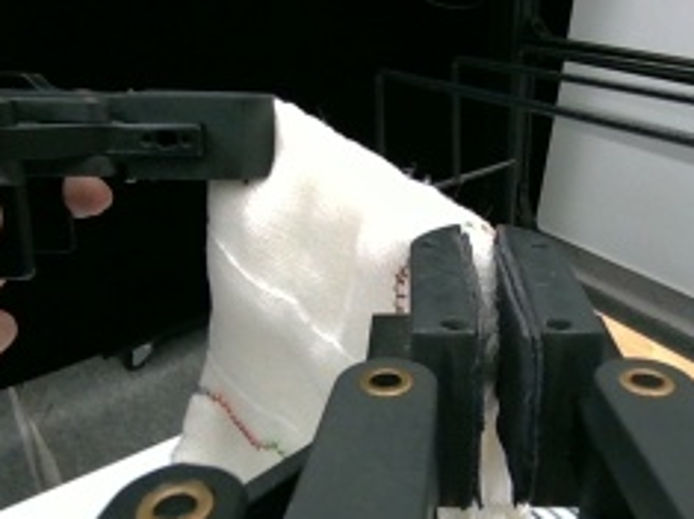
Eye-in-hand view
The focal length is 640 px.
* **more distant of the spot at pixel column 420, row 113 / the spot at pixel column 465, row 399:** The spot at pixel column 420, row 113
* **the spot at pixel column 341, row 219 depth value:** 0.17 m
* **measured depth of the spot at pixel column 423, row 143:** 1.62 m
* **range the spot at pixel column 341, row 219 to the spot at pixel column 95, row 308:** 1.42 m
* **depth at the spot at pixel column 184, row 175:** 0.19 m
